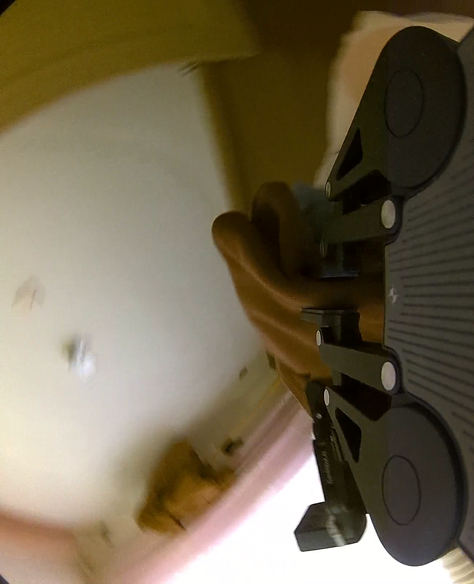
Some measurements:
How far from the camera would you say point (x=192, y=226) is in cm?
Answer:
The depth is 119.3 cm.
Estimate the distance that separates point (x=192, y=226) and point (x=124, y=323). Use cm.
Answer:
approx 52.1 cm
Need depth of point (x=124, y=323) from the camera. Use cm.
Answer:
It's roughly 105.7 cm from the lens.
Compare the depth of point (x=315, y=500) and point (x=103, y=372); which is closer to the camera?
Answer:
Should be point (x=103, y=372).
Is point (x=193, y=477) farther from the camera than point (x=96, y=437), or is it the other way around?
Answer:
Point (x=193, y=477), it's more distant.
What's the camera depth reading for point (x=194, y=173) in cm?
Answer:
Roughly 110.5 cm.
